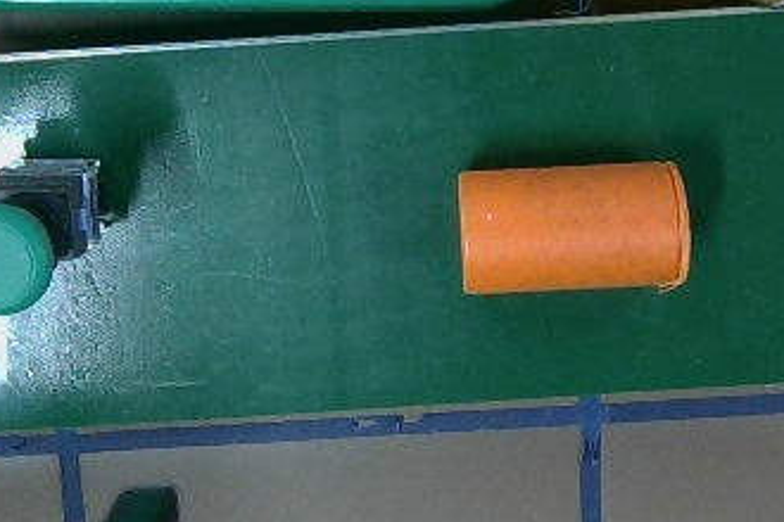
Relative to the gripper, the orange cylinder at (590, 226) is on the right.
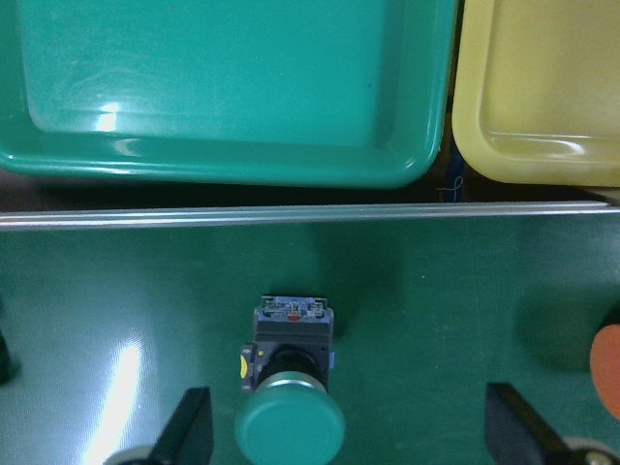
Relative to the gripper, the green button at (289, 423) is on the left.
